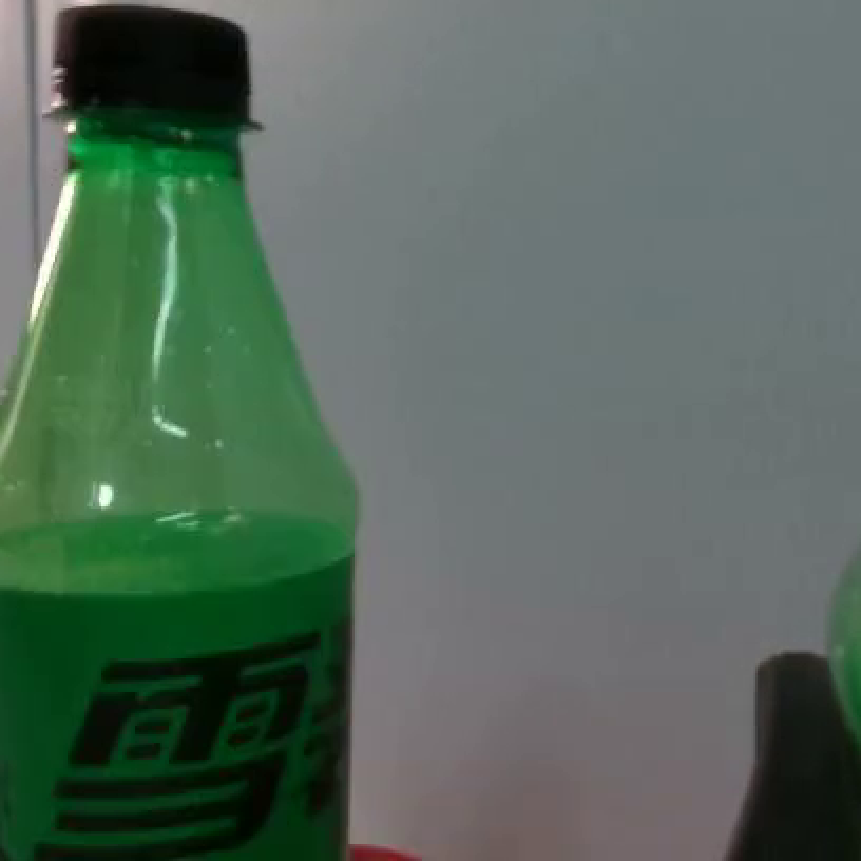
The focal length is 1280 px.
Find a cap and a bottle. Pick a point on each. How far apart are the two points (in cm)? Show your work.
Cap: at (121, 58), depth ≈ 19.4 cm
Bottle: at (157, 501), depth ≈ 19.3 cm
Offset in the image plane ≈ 6.6 cm
Depth offset = 19.4 − 19.3 = 0.1 cm
Total distance = √(offset in the image plane² + depth offset²) = √(6.6² + 0.1²) = 6.6 cm
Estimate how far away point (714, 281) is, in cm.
32.3
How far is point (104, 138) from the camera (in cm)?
19.6
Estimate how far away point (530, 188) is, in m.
0.353
